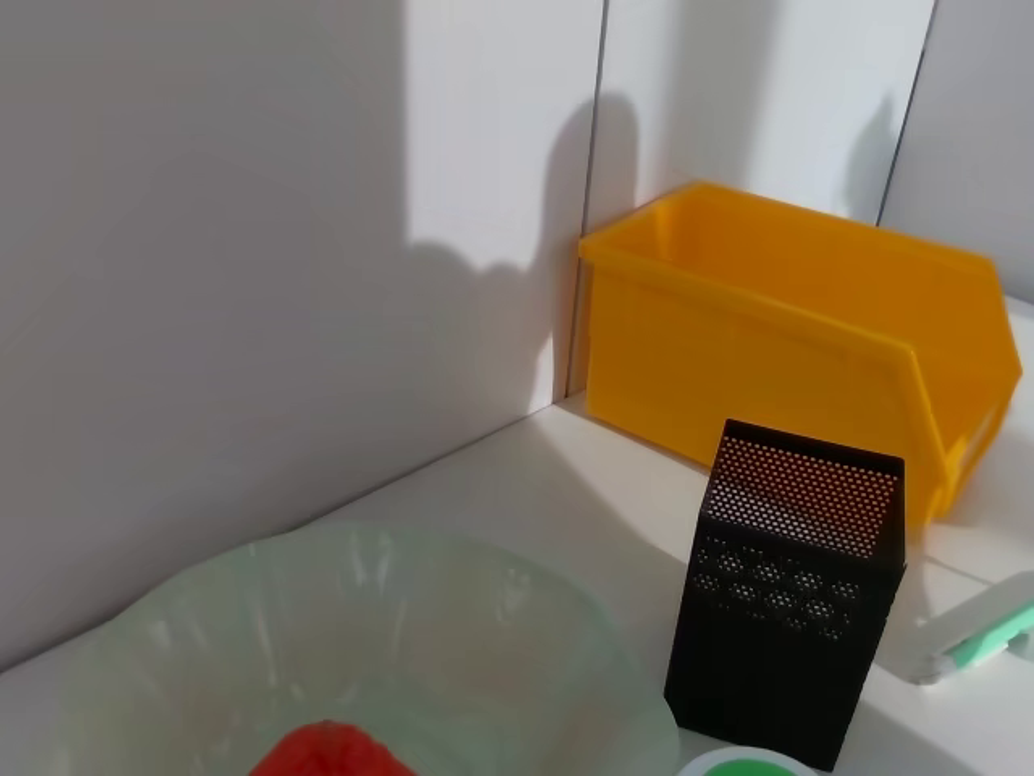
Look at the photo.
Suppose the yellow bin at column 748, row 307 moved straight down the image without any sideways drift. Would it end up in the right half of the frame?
yes
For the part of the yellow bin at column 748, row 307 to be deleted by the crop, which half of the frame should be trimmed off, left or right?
right
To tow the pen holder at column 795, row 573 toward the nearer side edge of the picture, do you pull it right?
yes
